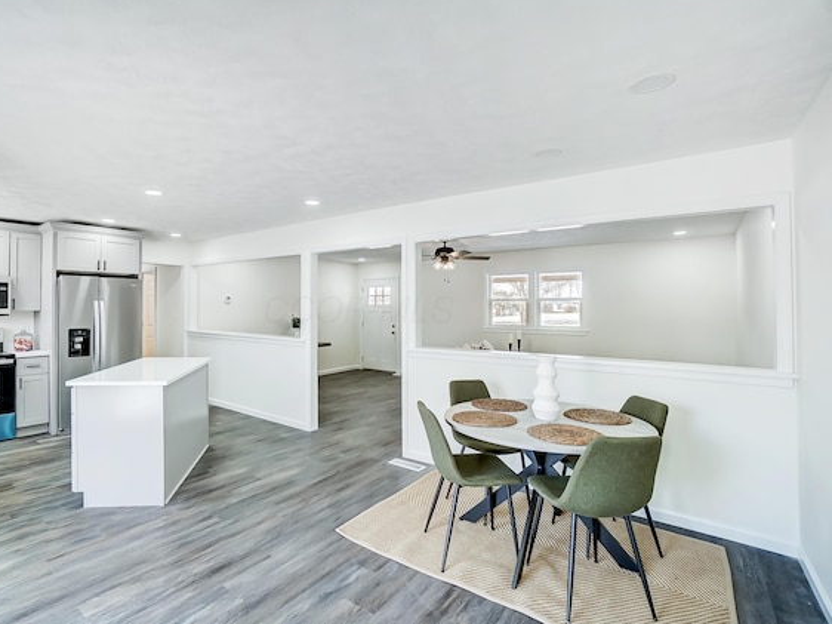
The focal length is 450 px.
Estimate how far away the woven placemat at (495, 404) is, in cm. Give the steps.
Edges: (471, 403), (527, 407)
True size ≈ 40.5 cm
Apparent size = √((527 - 471)² + (407 - 403)²) = 56 px
Distance from the camera = focal length · true size / apparent size = 450 · 40.5 / 56 = 325.4 cm
